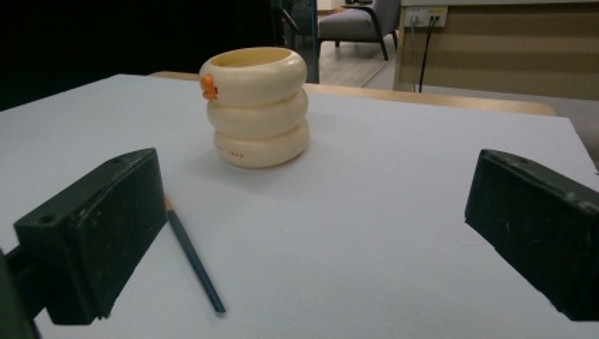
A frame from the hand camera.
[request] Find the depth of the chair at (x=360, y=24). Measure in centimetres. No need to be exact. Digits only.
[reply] 297
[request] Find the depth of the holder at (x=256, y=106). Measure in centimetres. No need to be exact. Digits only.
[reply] 27
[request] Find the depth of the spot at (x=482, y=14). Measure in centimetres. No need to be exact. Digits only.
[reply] 122
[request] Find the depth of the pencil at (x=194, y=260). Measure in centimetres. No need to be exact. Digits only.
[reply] 20
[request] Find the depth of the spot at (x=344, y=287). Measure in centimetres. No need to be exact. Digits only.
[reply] 18
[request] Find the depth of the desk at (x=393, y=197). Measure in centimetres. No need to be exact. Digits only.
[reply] 25
